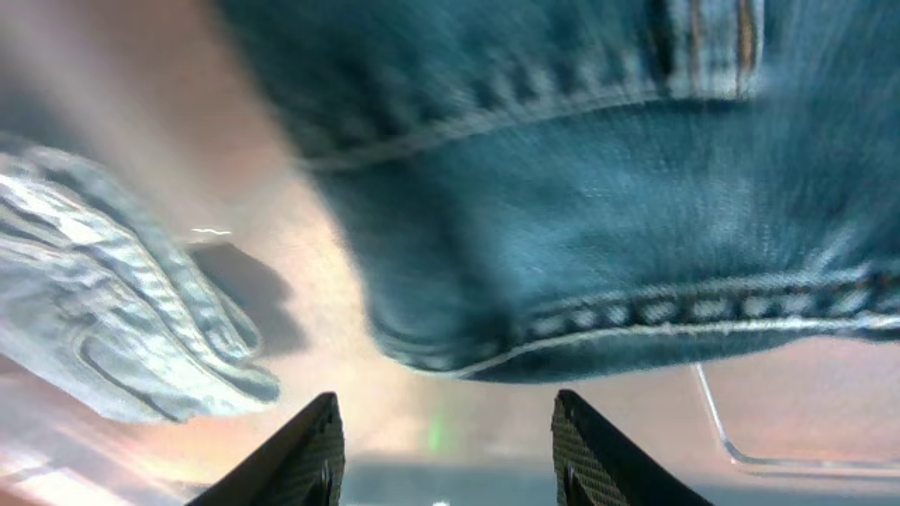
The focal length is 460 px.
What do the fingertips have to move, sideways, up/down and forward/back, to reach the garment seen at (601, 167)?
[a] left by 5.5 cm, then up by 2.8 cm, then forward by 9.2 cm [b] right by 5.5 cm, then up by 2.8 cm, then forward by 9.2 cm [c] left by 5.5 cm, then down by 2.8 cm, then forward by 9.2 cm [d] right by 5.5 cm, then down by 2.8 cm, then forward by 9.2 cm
b
